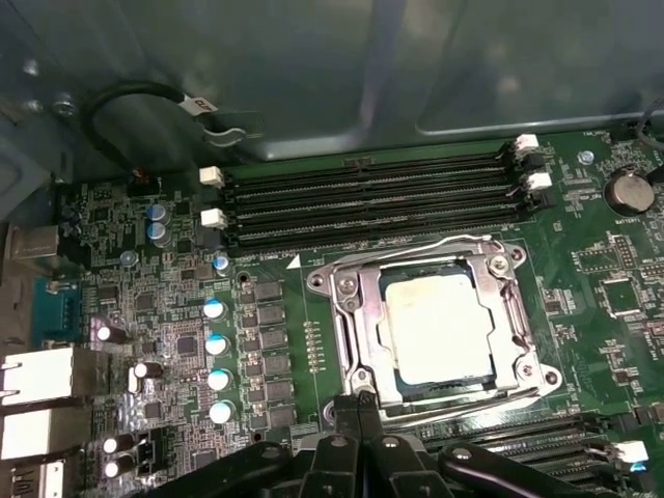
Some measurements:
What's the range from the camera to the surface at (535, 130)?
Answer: About 211 mm.
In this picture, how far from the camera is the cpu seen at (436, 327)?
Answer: About 172 mm.
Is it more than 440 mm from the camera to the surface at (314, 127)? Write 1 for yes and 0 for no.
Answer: 0
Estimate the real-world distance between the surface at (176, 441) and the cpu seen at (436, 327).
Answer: About 114 mm.
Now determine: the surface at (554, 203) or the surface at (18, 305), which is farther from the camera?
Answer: The surface at (554, 203).
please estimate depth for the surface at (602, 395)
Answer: About 175 mm.
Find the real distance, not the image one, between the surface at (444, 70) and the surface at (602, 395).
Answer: About 152 mm.
